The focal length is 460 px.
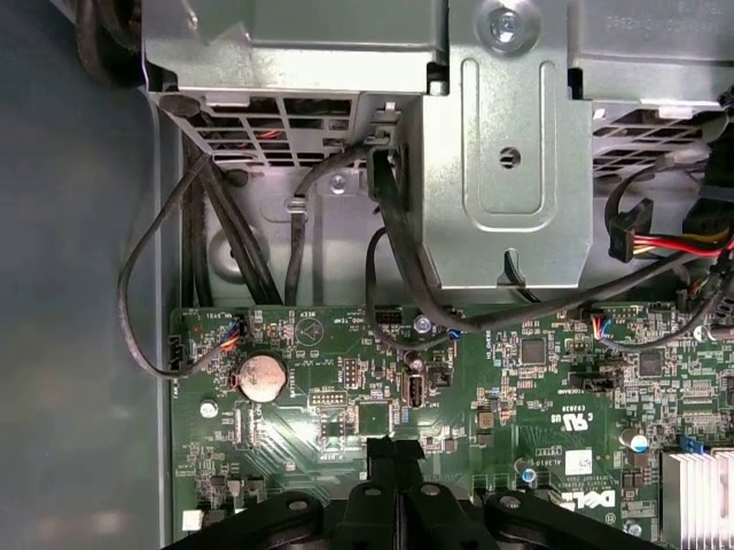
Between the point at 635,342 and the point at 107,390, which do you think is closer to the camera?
the point at 107,390

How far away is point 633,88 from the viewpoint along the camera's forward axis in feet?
0.423

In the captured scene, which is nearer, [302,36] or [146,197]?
[302,36]

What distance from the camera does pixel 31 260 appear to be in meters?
0.107

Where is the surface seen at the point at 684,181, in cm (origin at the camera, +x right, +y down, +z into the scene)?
(15.8, -5.0, 22.3)

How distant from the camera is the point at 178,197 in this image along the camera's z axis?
0.575 ft

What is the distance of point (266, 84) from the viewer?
4.74 inches

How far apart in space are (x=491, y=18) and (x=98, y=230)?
132 millimetres

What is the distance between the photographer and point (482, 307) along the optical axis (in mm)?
207

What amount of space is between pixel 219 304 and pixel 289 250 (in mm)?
42

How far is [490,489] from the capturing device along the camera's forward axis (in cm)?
20.7

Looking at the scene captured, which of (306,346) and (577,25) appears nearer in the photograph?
(577,25)

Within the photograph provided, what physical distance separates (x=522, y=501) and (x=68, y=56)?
163 millimetres

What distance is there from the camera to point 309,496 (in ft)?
0.343

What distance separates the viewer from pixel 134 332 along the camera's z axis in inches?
6.51

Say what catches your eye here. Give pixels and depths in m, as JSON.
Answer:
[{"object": "coin battery", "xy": [260, 374], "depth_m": 0.193}, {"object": "grey metal drive cage", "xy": [505, 172], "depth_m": 0.123}]

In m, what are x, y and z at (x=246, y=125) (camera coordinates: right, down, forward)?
(-0.040, -0.051, 0.148)

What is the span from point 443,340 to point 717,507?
0.149 m
